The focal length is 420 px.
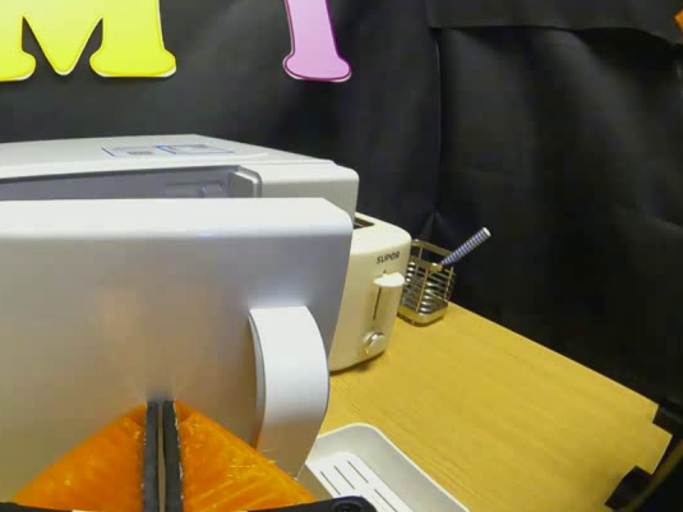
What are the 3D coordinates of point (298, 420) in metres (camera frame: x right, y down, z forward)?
(-0.010, 0.061, 0.125)

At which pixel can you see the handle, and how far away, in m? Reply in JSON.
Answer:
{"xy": [287, 383], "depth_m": 0.123}

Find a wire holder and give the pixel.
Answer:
(425, 286)

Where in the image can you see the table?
(534, 428)

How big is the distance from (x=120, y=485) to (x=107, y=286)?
0.221ft

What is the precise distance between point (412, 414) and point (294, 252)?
0.309 metres

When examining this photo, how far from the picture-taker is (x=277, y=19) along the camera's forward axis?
64.3 centimetres

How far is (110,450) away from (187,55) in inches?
26.18

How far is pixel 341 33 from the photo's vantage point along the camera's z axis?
0.735 m

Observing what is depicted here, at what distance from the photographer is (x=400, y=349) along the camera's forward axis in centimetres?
48.4

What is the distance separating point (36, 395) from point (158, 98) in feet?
1.922

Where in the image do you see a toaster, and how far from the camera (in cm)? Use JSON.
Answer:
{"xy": [374, 300], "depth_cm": 39.0}

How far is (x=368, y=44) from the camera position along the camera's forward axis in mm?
785

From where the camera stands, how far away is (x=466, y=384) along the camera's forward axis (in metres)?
0.430

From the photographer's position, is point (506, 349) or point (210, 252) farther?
point (506, 349)

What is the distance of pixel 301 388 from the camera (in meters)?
0.125

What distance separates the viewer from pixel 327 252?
0.142 m

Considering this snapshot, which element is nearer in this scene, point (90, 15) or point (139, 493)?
point (139, 493)

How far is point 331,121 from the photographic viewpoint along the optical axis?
2.515ft

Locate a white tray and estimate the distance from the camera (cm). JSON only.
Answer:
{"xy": [381, 485], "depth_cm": 27.2}

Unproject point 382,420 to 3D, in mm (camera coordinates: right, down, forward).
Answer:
(51, 169, 355)

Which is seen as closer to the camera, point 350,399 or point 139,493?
point 139,493
